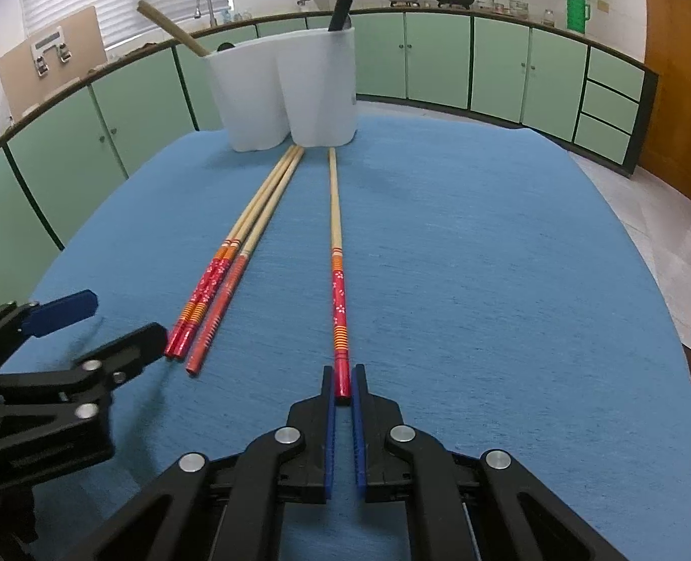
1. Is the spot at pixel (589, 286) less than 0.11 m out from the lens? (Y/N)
N.
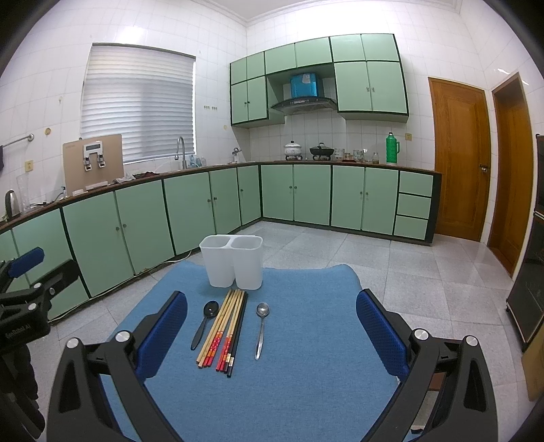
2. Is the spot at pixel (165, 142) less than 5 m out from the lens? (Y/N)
Y.
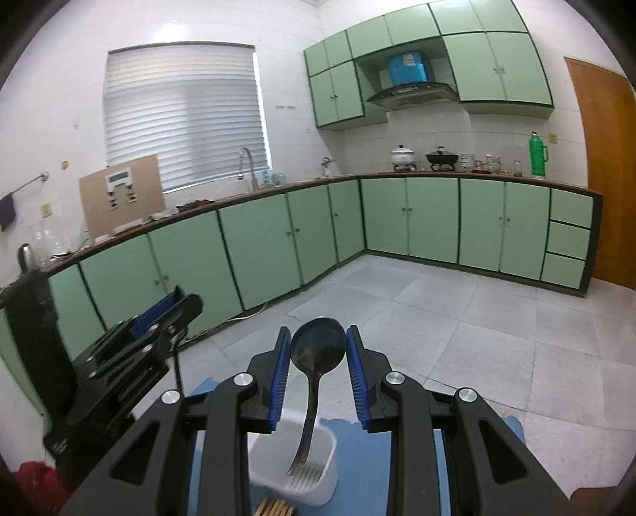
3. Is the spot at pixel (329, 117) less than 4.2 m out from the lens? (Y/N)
Y.
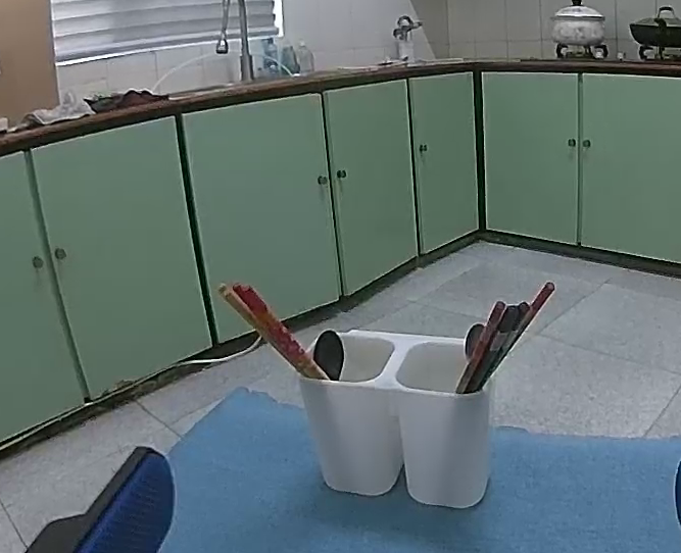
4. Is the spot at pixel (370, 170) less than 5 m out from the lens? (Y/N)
Y.
